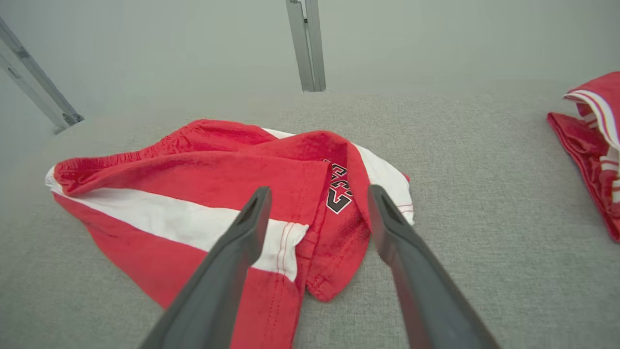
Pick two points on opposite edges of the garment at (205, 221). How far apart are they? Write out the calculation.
Actual span ≈ 18.6 cm
Edge pixels: (141, 287), (292, 134)
Span in pixels = √((292 - 141)² + (287 - 134)²) = 215 px
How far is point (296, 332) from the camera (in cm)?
16.2
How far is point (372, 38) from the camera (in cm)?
61.0
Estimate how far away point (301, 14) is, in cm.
60.3
